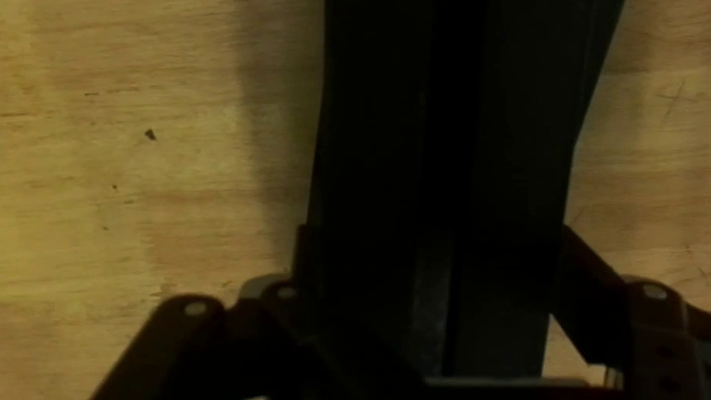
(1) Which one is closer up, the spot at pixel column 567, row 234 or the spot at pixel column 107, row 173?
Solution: spot at pixel column 567, row 234
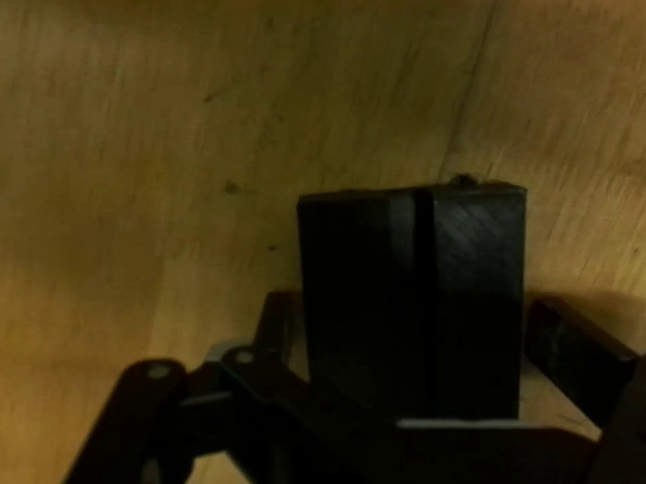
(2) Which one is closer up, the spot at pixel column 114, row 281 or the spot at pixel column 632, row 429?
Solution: spot at pixel column 632, row 429
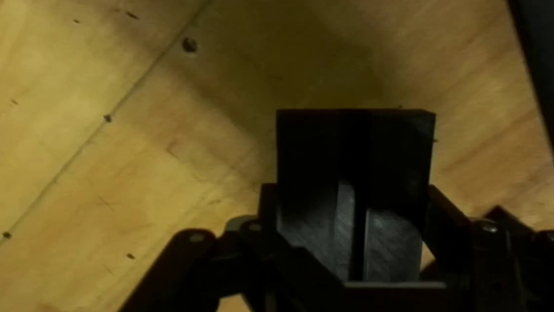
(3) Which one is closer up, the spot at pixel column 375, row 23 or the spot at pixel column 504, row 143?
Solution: spot at pixel column 375, row 23
